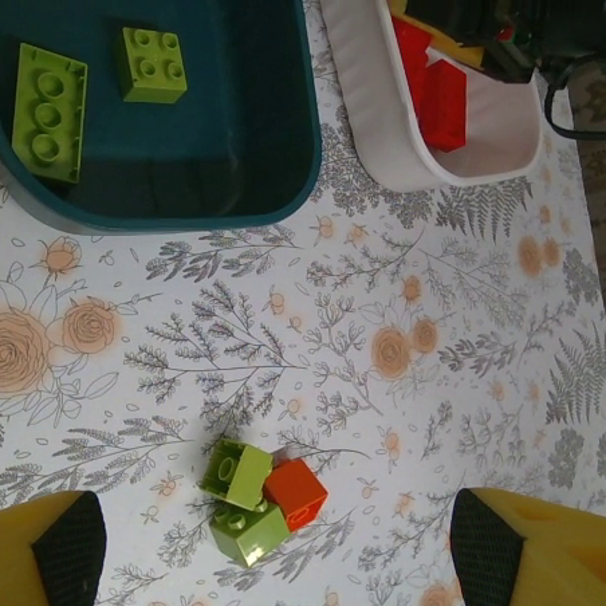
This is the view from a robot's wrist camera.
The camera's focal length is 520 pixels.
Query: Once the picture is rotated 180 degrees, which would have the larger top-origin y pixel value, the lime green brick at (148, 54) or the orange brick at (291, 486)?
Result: The lime green brick.
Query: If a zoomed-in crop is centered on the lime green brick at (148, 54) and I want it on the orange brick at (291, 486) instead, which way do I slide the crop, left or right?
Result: Right.
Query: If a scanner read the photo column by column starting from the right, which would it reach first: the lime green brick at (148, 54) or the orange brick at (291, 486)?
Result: The orange brick.
